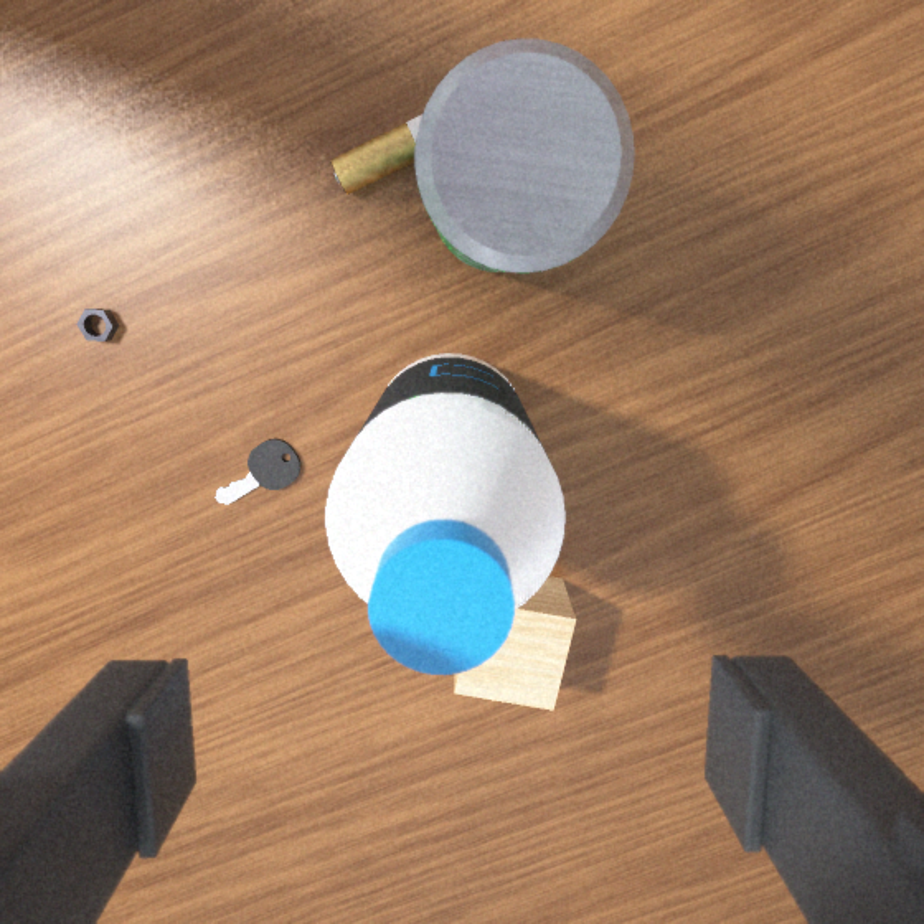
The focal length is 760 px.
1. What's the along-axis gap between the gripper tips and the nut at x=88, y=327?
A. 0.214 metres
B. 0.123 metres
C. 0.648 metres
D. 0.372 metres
A
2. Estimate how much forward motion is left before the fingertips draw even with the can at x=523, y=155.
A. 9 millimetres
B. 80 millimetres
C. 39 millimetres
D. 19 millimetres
B
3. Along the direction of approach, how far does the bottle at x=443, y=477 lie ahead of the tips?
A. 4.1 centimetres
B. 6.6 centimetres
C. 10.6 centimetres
B
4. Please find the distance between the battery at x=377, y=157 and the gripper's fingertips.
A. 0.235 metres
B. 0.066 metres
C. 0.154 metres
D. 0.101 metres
A
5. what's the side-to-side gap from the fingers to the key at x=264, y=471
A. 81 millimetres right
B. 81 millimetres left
B
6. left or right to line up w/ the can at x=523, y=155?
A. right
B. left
A
